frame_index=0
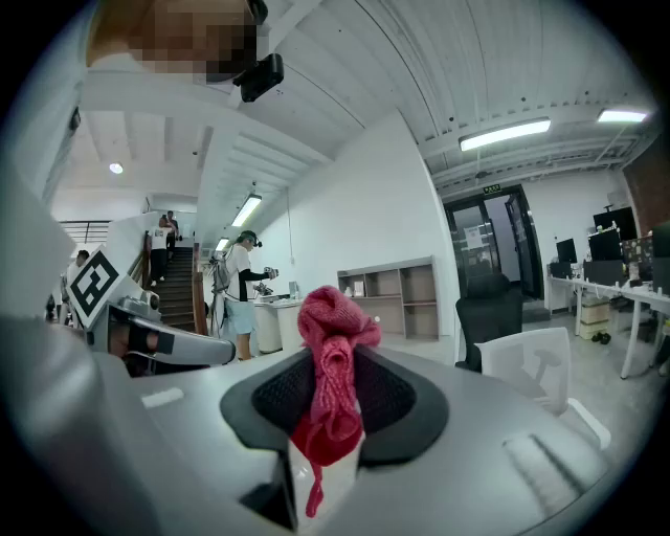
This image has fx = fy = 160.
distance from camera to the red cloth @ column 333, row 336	0.3 feet
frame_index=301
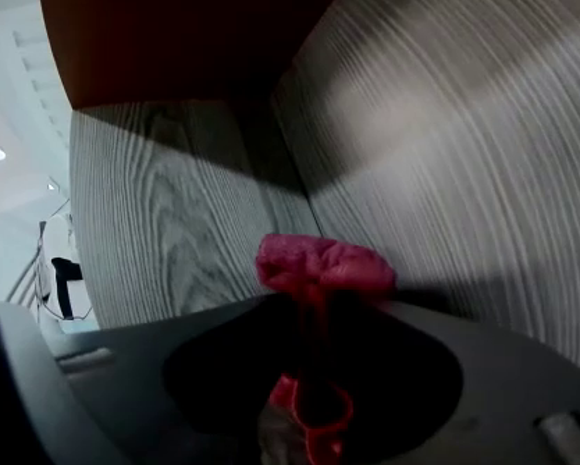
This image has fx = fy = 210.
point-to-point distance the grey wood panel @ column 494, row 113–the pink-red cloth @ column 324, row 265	0.3 feet
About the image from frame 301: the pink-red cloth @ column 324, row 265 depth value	0.4 feet
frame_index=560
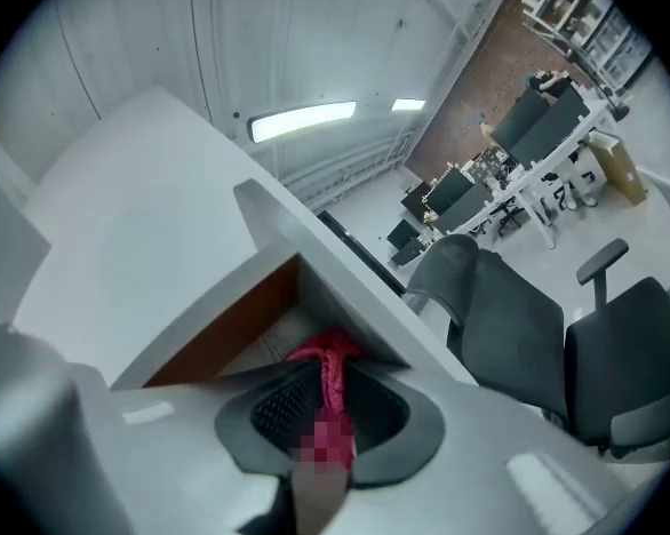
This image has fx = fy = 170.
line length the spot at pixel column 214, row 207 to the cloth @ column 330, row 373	0.9 feet
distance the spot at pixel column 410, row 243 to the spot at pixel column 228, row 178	9.3 feet
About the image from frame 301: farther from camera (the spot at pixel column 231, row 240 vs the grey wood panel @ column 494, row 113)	the spot at pixel column 231, row 240
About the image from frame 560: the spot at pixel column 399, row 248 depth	10.0 feet
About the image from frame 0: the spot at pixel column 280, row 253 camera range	8.5 feet
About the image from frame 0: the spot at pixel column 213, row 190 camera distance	6.1 feet
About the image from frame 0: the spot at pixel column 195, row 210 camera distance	7.7 feet
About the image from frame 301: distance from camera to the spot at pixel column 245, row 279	0.4 feet
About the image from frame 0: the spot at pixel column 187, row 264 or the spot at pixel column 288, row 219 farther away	the spot at pixel column 187, row 264
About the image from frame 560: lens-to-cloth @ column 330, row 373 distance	0.3 feet
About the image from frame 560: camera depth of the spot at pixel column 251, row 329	0.4 feet
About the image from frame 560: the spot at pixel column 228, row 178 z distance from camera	0.8 feet
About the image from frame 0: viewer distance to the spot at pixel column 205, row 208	7.2 feet
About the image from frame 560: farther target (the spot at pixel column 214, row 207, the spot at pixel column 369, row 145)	the spot at pixel column 369, row 145
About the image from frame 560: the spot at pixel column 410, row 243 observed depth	8.8 feet
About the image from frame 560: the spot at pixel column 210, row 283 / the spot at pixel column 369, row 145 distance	12.7 feet
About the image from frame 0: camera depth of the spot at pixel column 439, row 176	7.4 feet
